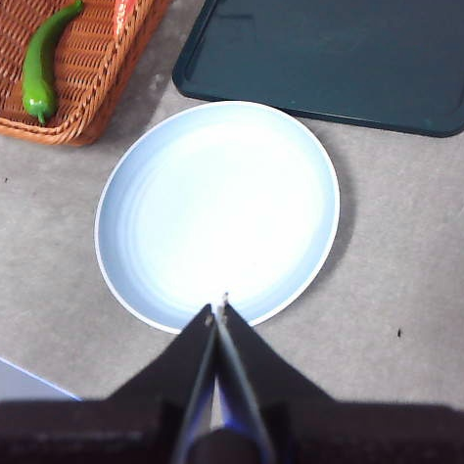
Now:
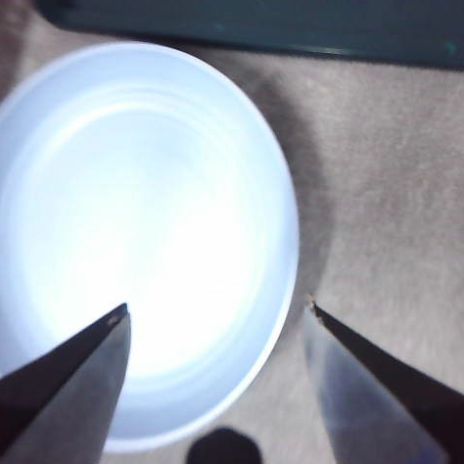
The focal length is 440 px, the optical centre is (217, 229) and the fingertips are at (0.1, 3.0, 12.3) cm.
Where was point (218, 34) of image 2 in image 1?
[291, 106]
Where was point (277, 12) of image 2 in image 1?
[328, 98]
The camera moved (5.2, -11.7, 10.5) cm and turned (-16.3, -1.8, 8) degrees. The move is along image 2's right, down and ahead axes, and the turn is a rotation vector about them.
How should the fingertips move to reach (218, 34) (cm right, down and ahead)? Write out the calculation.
Same point in image 1: (291, 106)
Lens distortion: small
Corrected for the turn = (291, 106) rotated by (16.3, 1.8, -8) degrees = (287, -58)
Parallax in y = -58 - 34 = -92 px
Pixels from centre = -58 - 229 = -287 px
Depth = (focal length * move down - pixels from centre * move ahead) / parallax = (440 * (-11.7) - (-287) * 10.5) / (-92) = (-5148 - (-3013.5)) / (-92) = -2134.5 / (-92) = 23.2 cm
Right of the camera = (x - centre x) * depth / focal length = (218 - 217) * 23.2 / 440 = 0.1 cm
Down from the camera = (y - centre y) * depth / focal length = (34 - 229) * 23.2 / 440 = -10.3 cm
Offset = (right, down, depth) - fingertips = (0.1, -10.3, 23.2) - (0.1, 3.0, 12.3) = (0.0, -13.3, 10.9) cm
Would the fingertips close on that exact spot? no
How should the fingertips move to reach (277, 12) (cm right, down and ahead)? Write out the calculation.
Same point in image 1: (328, 98)
Lens distortion: small
Corrected for the turn = (328, 98) rotated by (16.3, 1.8, -8) degrees = (328, -76)
Parallax in y = -76 - 12 = -88 px
Pixels from centre = -76 - 229 = -305 px
Depth = (focal length * move down - pixels from centre * move ahead) / parallax = (440 * (-11.7) - (-305) * 10.5) / (-88) = (-5148 - (-3202.5)) / (-88) = -1945.5 / (-88) = 22.1 cm
Right of the camera = (x - centre x) * depth / focal length = (277 - 217) * 22.1 / 440 = 3.0 cm
Down from the camera = (y - centre y) * depth / focal length = (12 - 229) * 22.1 / 440 = -10.9 cm
Offset = (right, down, depth) - fingertips = (3.0, -10.9, 22.1) - (0.1, 3.0, 12.3) = (2.9, -13.9, 9.8) cm
Would the fingertips close on that exact spot? no
